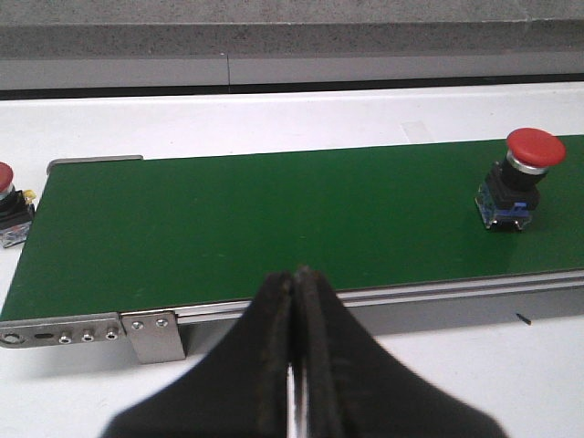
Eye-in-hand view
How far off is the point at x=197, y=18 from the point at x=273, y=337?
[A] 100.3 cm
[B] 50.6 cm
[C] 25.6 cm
[B] 50.6 cm
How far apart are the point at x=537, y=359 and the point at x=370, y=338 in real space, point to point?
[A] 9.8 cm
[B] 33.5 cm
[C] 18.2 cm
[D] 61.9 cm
[B] 33.5 cm
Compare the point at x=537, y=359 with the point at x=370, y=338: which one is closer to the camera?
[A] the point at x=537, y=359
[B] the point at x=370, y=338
[B] the point at x=370, y=338
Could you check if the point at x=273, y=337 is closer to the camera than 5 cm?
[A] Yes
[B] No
[B] No
